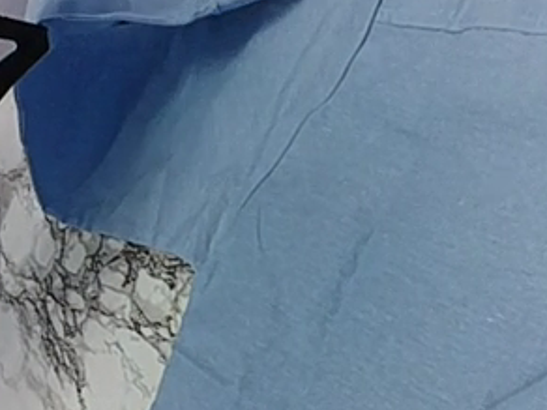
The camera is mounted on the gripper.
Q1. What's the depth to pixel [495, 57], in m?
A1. about 0.278 meters

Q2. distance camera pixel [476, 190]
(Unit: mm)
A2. about 262 millimeters

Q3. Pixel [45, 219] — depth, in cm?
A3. about 46.2 centimeters

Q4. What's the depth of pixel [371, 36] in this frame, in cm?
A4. about 32.8 centimeters

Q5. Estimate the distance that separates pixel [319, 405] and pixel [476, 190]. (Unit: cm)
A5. about 11.3 centimeters

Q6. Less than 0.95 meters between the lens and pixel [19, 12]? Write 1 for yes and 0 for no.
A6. 1

